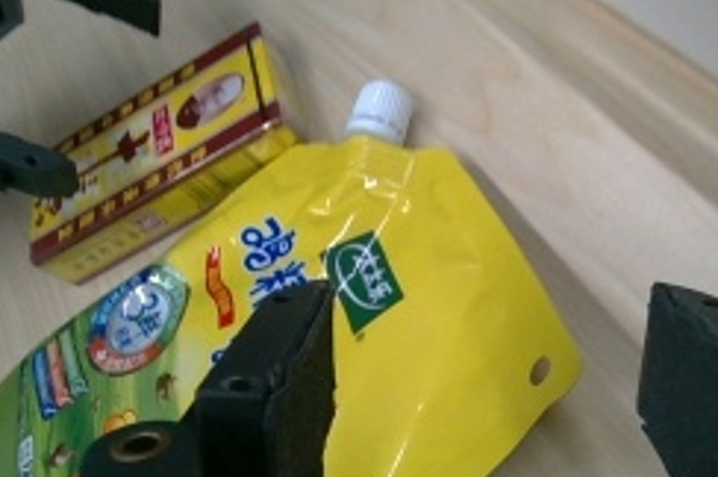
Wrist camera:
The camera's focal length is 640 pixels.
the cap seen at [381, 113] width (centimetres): 1.8
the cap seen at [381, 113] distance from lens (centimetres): 21.5
